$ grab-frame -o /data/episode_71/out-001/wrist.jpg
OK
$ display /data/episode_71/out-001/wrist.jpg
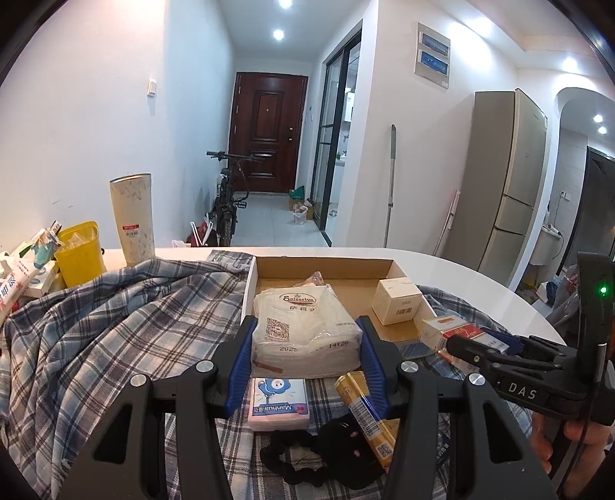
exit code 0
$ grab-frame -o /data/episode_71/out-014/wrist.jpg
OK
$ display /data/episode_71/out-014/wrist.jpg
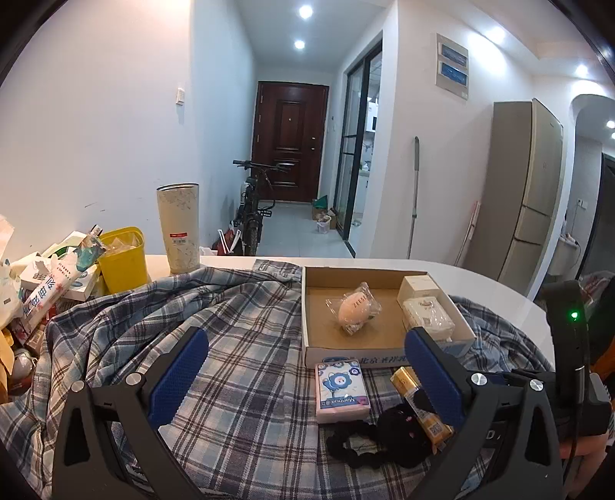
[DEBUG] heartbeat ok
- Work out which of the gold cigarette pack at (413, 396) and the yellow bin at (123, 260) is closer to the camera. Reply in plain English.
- The nearer one is the gold cigarette pack.
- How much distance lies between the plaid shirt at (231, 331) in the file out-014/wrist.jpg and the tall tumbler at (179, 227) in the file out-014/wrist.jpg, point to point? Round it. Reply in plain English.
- It comes to 21 centimetres.
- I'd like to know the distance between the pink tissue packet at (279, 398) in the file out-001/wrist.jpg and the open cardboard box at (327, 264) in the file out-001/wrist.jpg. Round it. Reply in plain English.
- Somewhere around 24 centimetres.
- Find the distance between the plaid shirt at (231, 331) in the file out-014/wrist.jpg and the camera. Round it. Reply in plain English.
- Its depth is about 30 centimetres.
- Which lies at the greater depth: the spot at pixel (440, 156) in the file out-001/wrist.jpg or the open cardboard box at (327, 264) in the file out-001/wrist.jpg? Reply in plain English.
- It's the spot at pixel (440, 156) in the file out-001/wrist.jpg.
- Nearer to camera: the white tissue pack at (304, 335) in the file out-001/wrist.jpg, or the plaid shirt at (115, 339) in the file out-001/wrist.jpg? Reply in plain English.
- The white tissue pack is closest.
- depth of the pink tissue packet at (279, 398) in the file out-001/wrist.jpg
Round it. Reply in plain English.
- It's 17 centimetres away.
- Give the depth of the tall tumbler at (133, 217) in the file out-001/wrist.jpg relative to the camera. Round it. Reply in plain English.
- It's 32 centimetres away.
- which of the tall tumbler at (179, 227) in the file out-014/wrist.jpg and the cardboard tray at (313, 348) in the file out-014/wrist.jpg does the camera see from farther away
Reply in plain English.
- Looks like the tall tumbler.
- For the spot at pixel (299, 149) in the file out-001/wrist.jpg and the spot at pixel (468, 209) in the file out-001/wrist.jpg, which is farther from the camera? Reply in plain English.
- The spot at pixel (299, 149) in the file out-001/wrist.jpg is further away.
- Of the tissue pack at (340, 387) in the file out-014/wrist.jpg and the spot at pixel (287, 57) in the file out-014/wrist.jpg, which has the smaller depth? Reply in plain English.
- Should be the tissue pack at (340, 387) in the file out-014/wrist.jpg.
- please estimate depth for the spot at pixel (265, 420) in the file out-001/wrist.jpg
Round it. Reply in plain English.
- Estimated at 16 centimetres.
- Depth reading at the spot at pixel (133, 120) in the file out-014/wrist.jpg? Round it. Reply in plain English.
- The depth is 59 centimetres.
